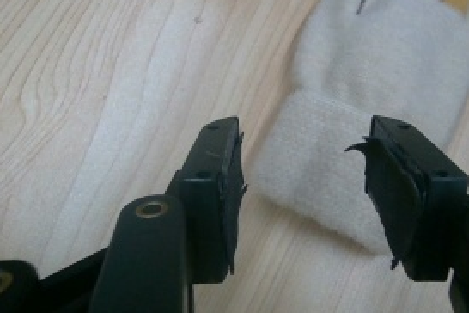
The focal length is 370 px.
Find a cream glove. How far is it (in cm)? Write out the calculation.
Location: (387, 54)
Opposite edges: (294, 63), (456, 121)
Span in the image = sqrt((456 - 294)^2 + (121 - 63)^2) = 172 px
Physical span: about 8.4 cm
Distance = focal length * physical span / span in the image = 370 * 8.4 / 172 = 18.1 cm
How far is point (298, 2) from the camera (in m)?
0.208
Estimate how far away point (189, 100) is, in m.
0.183
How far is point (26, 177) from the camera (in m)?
0.164
